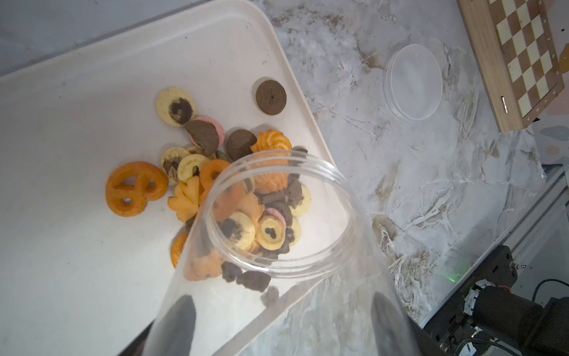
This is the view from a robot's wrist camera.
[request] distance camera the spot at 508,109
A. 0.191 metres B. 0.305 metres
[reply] B.
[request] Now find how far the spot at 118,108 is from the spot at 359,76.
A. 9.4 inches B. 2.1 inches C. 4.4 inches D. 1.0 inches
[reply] A.
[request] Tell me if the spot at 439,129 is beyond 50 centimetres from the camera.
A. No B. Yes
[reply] A.
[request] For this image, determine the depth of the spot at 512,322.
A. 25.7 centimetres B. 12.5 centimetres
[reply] A.
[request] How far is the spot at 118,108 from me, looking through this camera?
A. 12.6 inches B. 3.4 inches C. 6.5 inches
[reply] C.
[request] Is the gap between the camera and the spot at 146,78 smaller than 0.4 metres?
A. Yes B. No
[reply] A.
